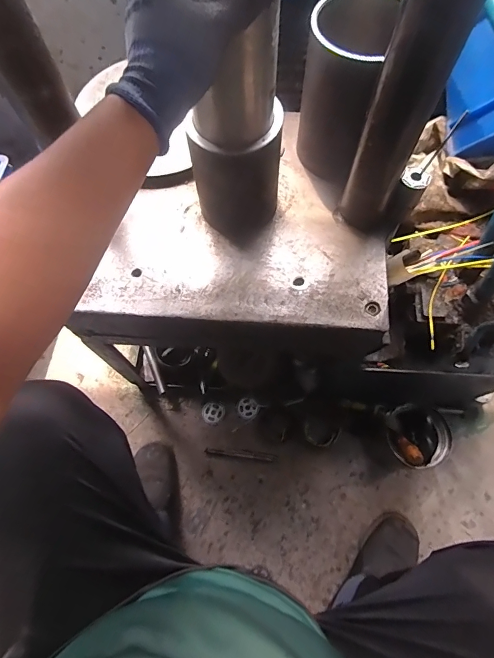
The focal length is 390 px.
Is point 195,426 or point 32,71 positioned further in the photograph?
point 195,426

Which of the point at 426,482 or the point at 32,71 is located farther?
the point at 426,482

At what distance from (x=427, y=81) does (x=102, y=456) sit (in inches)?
20.51

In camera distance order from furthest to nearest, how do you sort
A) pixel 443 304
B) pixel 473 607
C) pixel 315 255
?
pixel 443 304 > pixel 315 255 > pixel 473 607

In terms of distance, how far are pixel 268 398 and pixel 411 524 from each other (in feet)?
1.232

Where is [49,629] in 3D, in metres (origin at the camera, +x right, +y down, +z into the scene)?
(-0.200, 0.303, 0.394)

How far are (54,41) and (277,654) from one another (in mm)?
1209

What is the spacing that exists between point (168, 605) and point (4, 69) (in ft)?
1.808

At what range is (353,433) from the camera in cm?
85.5

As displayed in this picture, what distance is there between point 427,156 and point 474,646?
68.9cm

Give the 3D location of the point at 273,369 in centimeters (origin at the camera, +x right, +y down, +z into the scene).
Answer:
(5.7, 8.7, 82.9)

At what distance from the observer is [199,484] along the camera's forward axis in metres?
0.848

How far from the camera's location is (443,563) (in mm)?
444

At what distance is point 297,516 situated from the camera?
818 mm

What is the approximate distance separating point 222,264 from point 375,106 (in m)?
0.258

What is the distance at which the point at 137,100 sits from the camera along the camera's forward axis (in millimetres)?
292

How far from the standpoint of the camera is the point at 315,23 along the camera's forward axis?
0.447 metres

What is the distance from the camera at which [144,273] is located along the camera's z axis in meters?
0.541

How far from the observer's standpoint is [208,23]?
11.47 inches

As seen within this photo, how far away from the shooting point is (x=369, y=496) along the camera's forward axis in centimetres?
83.1

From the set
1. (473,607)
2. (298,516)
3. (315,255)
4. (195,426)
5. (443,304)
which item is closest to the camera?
(473,607)

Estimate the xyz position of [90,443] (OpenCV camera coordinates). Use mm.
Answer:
(-178, 130, 443)

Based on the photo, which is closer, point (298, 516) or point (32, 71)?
point (32, 71)
